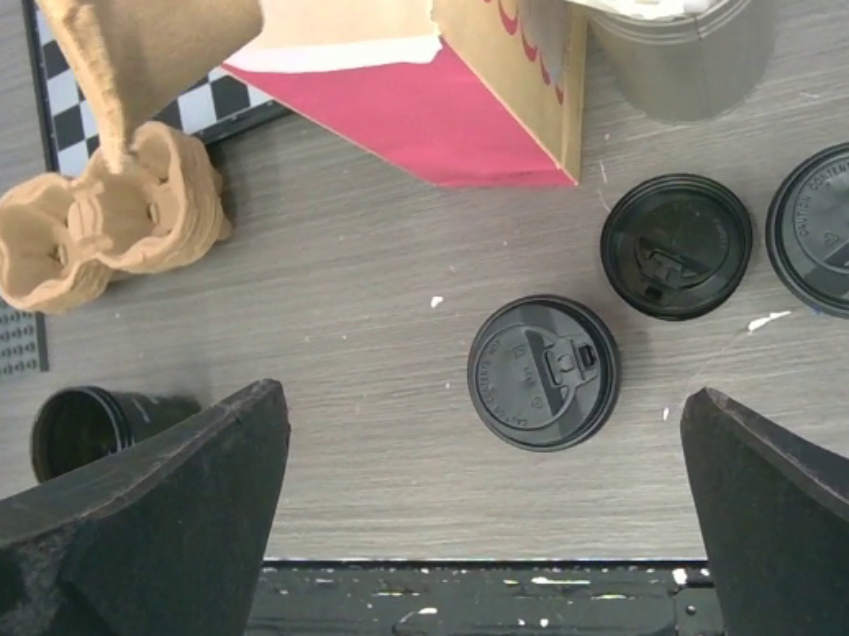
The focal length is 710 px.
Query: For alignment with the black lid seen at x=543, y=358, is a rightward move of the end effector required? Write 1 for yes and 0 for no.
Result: 1
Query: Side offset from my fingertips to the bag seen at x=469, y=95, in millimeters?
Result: left: 9 mm
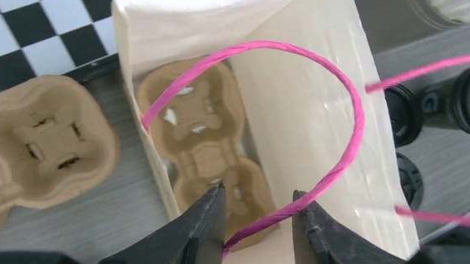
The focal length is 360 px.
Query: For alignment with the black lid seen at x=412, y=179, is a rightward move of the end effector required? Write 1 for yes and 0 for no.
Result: 1
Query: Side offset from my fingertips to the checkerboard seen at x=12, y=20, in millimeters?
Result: left: 241 mm
